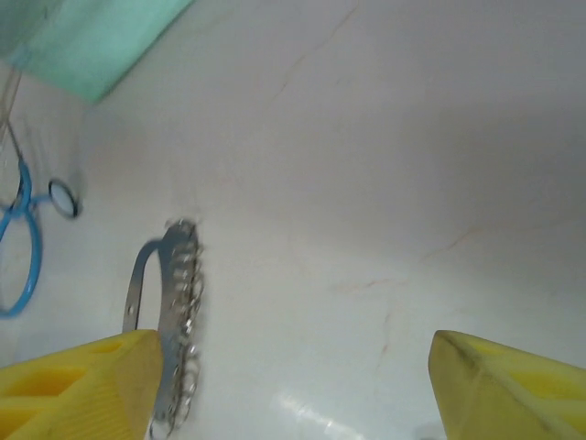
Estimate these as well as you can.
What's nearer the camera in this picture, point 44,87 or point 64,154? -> point 64,154
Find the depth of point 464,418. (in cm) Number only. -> 7.7
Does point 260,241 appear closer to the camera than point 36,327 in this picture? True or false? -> True.
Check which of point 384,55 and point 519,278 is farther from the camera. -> point 384,55
